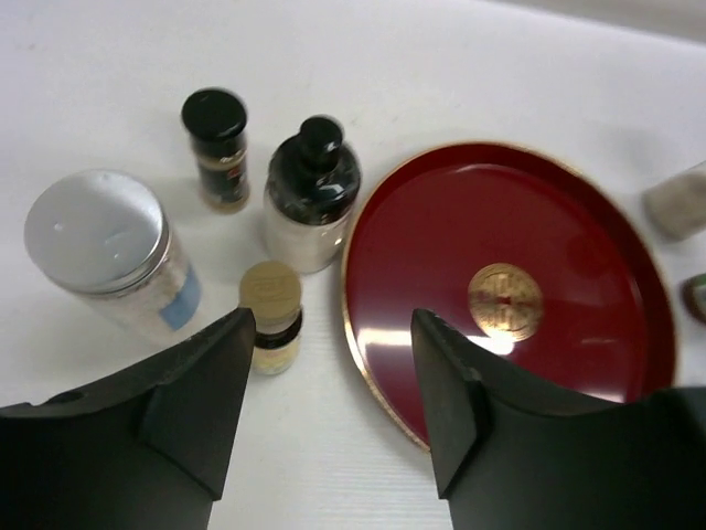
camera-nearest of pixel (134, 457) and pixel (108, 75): pixel (134, 457)
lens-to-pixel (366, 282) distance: 36.1 centimeters
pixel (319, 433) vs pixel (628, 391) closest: pixel (319, 433)
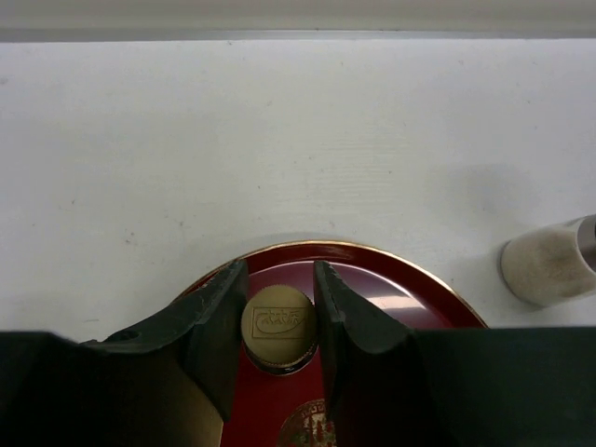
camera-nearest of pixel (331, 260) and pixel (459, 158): pixel (331, 260)
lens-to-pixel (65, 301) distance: 27.5 centimeters
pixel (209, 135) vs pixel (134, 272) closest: pixel (134, 272)
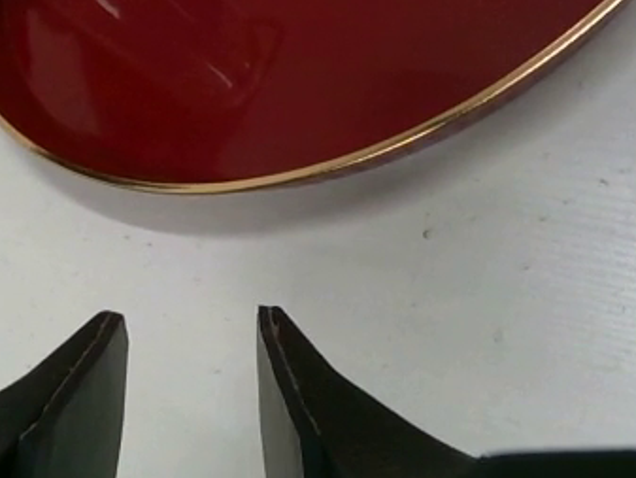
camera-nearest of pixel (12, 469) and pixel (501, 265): pixel (12, 469)
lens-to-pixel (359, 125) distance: 22.3 centimeters
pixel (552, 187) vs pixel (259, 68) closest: pixel (552, 187)
